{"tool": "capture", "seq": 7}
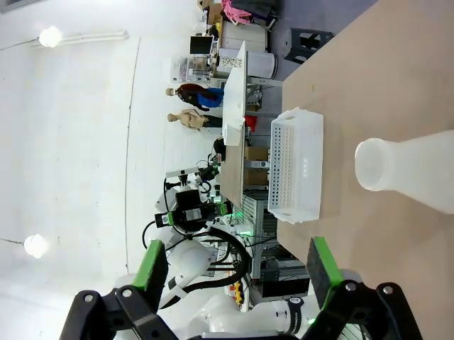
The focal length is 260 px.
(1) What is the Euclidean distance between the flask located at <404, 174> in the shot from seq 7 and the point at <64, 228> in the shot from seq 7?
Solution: 5.82 m
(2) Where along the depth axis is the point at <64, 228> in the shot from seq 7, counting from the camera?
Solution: 4.57 m
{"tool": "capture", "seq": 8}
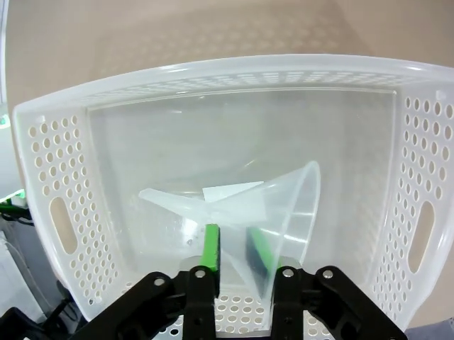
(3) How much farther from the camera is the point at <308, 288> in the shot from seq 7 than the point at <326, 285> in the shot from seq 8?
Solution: 2.28 m
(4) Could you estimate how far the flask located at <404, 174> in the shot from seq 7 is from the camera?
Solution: 0.19 m
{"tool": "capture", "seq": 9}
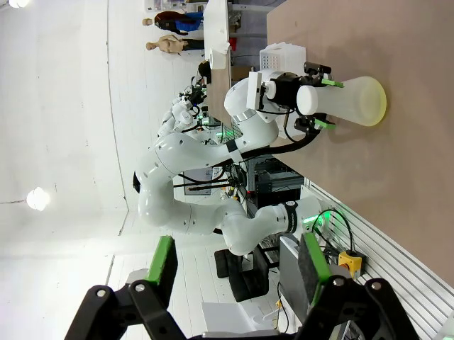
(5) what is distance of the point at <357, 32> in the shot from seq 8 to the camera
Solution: 0.15 m
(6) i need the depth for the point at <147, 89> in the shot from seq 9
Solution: 4.43 m
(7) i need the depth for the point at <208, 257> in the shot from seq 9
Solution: 4.05 m
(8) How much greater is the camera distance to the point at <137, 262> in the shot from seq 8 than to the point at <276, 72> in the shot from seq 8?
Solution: 0.14 m
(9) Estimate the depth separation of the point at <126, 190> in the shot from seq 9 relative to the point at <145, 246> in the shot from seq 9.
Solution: 0.71 m
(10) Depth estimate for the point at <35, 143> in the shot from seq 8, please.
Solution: 0.16 m
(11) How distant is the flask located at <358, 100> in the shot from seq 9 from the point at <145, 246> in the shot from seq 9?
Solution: 4.66 m
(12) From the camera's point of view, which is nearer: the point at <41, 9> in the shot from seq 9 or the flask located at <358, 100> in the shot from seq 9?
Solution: the flask located at <358, 100> in the shot from seq 9
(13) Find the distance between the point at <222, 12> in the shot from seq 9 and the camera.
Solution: 1.52 m
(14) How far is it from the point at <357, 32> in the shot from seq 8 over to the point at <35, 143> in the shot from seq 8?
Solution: 0.25 m
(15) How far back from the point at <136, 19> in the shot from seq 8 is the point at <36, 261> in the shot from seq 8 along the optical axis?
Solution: 1.48 m
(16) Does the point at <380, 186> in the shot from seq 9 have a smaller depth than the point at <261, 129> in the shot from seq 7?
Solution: yep
